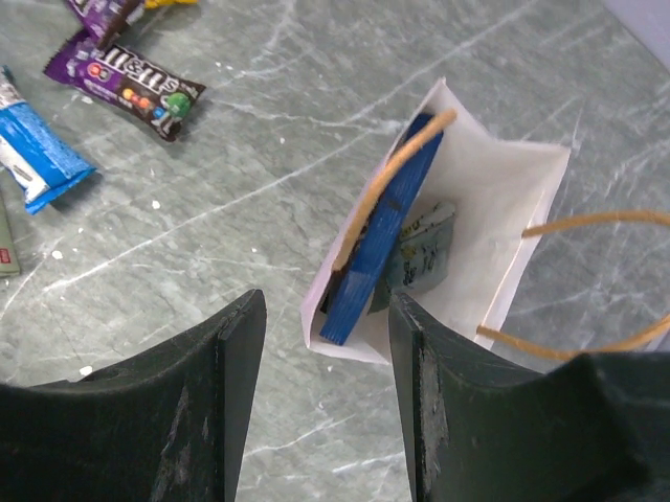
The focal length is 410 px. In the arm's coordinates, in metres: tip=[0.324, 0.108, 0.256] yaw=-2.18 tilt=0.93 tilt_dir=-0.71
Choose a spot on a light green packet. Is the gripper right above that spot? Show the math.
Light green packet: at (10, 267)
Spot straight below the gripper: (303, 276)
Gap right in the picture ≈ -0.247 m
Gap up in the picture ≈ 0.007 m
Picture right, in the arm's axes = (cos(yaw), sin(yaw)) = (cos(-2.18), sin(-2.18)) = (-0.572, -0.820)
Picture up, in the arm's axes = (-sin(yaw), cos(yaw)) = (0.820, -0.572)
Move = gap right × picture right + gap up × picture up = -0.247 × (-0.572, -0.820) + 0.007 × (0.820, -0.572) = (0.147, 0.199) m
Target = tip + move = (0.324, 0.108) + (0.147, 0.199) = (0.471, 0.307) m
Distance to move = √(0.147² + 0.199²) = 0.247 m
Lined up (within 0.02 m)? 0.247 ≥ 0.02, so no
